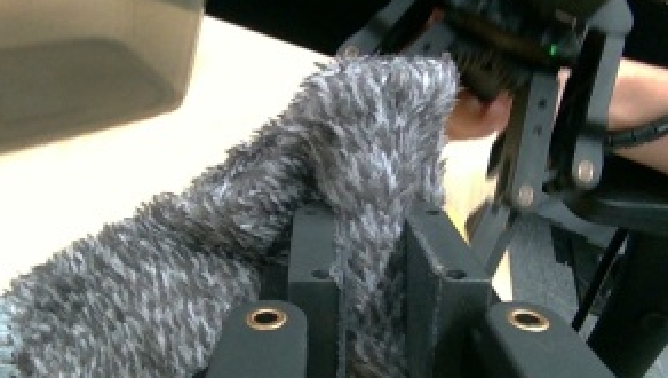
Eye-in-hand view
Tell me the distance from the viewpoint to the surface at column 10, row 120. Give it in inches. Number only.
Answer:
10.9
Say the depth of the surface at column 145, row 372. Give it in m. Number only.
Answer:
0.094
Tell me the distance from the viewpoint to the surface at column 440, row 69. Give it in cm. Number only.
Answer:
9.9
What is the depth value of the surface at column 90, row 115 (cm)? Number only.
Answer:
31.3
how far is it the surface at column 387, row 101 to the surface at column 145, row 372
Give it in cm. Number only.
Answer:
7.0
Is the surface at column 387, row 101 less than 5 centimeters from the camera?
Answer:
No
